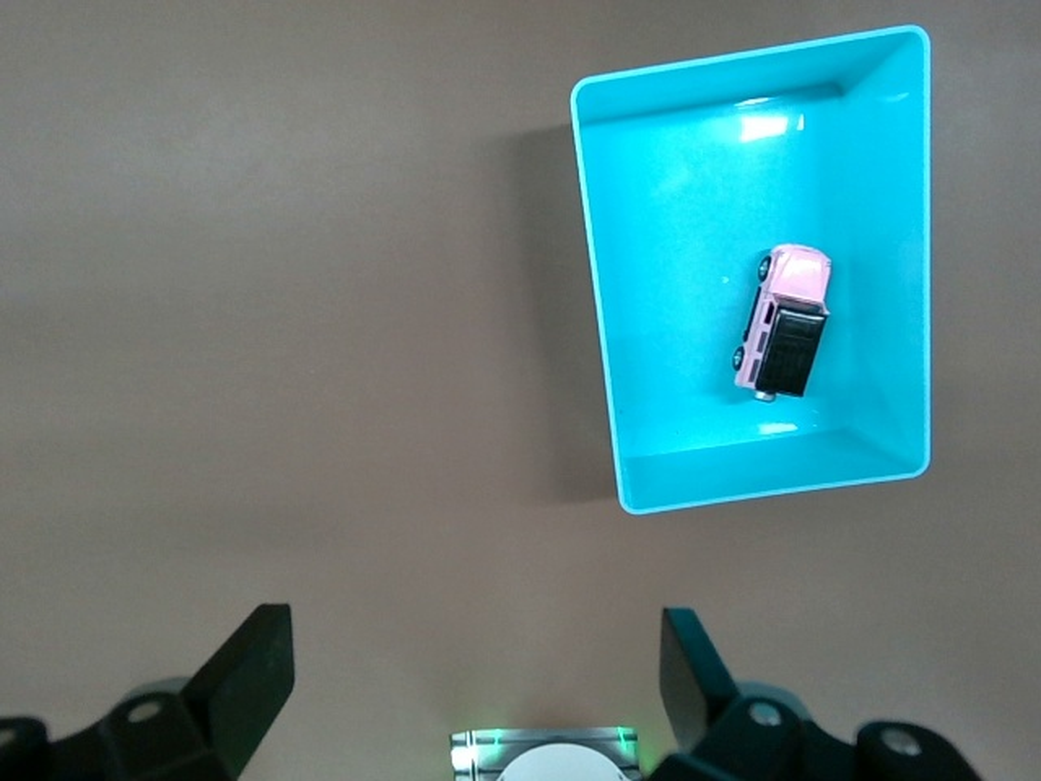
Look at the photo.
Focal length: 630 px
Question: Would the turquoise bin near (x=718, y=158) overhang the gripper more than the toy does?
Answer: Yes

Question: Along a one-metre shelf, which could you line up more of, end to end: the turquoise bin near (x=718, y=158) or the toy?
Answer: The toy

